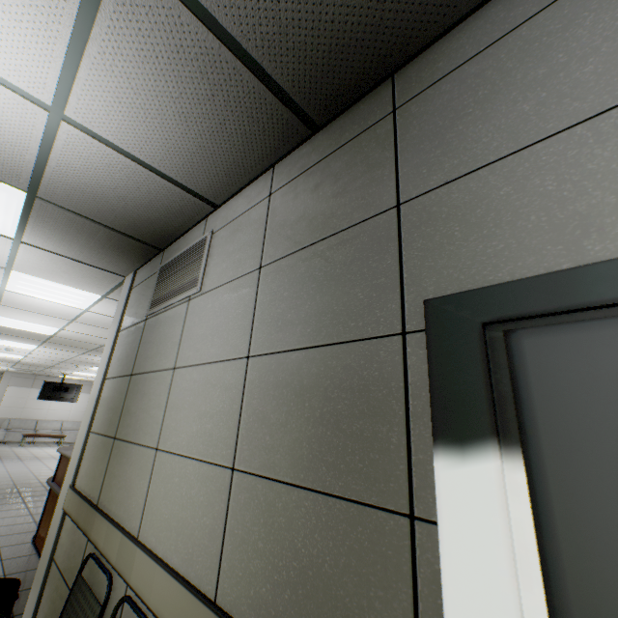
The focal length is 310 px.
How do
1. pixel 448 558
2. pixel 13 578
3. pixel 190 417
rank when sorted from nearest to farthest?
pixel 448 558, pixel 190 417, pixel 13 578

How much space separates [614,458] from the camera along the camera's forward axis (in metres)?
0.57

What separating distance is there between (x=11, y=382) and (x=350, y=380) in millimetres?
21271

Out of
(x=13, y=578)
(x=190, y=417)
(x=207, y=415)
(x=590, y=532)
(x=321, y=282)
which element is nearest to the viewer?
(x=590, y=532)

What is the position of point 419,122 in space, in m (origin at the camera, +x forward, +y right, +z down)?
(1.19, 0.42, -0.72)

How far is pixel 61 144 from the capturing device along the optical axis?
185 cm

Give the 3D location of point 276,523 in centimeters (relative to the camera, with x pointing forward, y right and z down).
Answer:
(108, -11, 75)

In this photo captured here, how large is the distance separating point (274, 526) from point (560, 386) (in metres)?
0.99

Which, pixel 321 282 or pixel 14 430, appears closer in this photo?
pixel 321 282

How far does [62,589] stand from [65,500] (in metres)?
0.64

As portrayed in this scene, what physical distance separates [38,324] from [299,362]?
23.5ft

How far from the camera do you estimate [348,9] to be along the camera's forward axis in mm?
1161

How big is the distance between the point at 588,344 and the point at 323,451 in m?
0.78

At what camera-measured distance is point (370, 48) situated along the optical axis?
128cm

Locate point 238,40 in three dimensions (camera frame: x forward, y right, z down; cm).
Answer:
(128, -29, -111)

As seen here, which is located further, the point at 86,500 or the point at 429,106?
the point at 86,500

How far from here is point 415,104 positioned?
1229mm

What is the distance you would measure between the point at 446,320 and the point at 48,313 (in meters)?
6.52

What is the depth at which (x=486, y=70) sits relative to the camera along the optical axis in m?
1.04

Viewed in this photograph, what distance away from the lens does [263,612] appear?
101cm

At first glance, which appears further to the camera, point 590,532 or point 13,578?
point 13,578

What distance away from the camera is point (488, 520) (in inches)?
26.2

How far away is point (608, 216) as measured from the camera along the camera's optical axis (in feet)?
2.29
